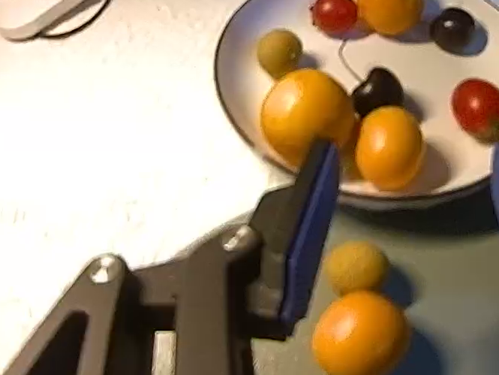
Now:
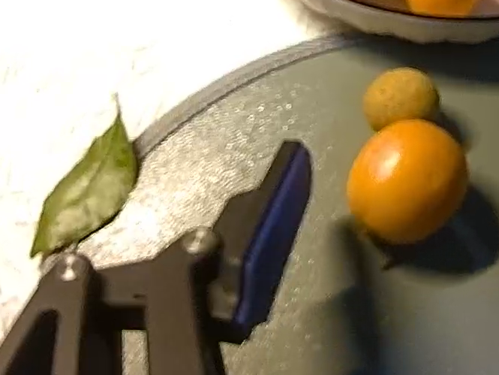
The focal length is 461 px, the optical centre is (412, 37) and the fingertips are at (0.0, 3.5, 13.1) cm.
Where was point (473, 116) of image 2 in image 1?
[422, 271]
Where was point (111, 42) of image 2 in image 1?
[106, 193]
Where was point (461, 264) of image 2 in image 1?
out of view
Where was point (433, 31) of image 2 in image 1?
[383, 204]
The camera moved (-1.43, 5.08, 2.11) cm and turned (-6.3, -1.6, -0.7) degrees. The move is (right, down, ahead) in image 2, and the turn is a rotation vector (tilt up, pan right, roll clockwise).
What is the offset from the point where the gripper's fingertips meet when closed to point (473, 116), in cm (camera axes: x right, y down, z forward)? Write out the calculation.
Match in image 1: (422, 271)
Lens distortion: too large to triangulate
Depth by eye: about 17.1 cm
Right of the camera = (x - centre x) * depth / focal length = (473 - 412) * 17.1 / 461 = 2.3 cm
Down from the camera = (y - centre y) * depth / focal length = (116 - 37) * 17.1 / 461 = 2.9 cm
Offset = (right, down, depth) - fingertips = (2.3, 2.9, 17.1) - (0.0, 3.5, 13.1) = (2.3, -0.6, 4.0) cm
Between the fingers? no
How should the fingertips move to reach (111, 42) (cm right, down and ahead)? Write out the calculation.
Match in image 1: (106, 193)
Lens distortion: too large to triangulate
Depth by eye: about 16.7 cm
Right of the camera: about -12.9 cm
Down from the camera: about 0.2 cm
Offset = (right, down, depth) - fingertips = (-12.9, 0.2, 16.7) - (0.0, 3.5, 13.1) = (-12.9, -3.3, 3.6) cm
Between the fingers? no
